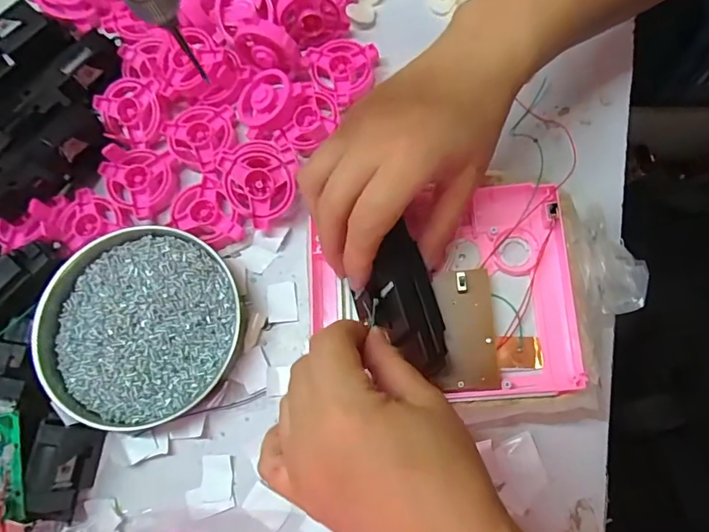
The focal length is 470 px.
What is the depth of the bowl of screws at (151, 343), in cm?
32.6
